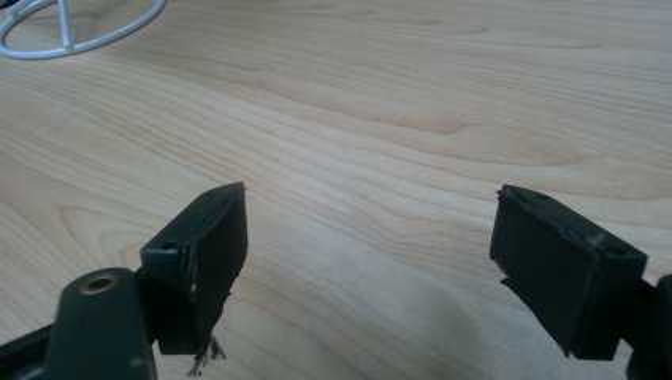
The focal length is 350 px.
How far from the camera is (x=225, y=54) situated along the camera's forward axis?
23.5 centimetres

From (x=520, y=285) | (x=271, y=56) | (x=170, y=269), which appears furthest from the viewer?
(x=271, y=56)

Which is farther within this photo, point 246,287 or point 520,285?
point 246,287

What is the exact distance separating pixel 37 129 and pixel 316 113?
0.17 m

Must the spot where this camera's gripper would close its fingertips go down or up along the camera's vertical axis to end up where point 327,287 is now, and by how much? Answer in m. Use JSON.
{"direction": "down", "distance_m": 0.028}

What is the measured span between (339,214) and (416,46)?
13.7 cm

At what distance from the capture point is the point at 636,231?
125 millimetres

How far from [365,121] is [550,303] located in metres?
0.12

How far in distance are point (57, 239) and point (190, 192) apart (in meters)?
0.06

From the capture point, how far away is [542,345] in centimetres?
10.5

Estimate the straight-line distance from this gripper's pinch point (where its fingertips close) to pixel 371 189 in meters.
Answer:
0.04

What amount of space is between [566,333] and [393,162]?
0.326 feet

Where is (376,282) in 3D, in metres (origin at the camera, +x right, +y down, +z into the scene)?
(0.015, 0.033, 0.122)

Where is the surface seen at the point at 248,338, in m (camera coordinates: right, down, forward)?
(-0.029, 0.050, 0.114)

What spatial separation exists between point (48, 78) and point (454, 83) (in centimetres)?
27.0

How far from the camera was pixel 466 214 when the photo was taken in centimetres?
13.7

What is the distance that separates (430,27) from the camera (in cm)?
23.3

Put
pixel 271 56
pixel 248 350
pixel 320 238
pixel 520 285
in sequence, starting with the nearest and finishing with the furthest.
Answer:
pixel 520 285, pixel 248 350, pixel 320 238, pixel 271 56

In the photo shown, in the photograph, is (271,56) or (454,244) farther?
(271,56)

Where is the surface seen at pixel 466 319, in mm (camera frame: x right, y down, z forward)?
(43, 42, 112)

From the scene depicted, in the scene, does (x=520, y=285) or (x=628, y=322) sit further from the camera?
(x=520, y=285)

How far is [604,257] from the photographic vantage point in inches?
2.42

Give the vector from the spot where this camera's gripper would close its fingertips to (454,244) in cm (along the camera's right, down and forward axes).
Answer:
(3.6, 1.4, 1.7)

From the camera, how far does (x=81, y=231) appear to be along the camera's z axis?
0.15m

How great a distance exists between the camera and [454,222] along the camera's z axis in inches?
5.32

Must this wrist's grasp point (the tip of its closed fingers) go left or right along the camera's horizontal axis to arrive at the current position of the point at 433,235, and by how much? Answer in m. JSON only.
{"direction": "right", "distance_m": 0.029}

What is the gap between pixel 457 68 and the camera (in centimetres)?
20.0
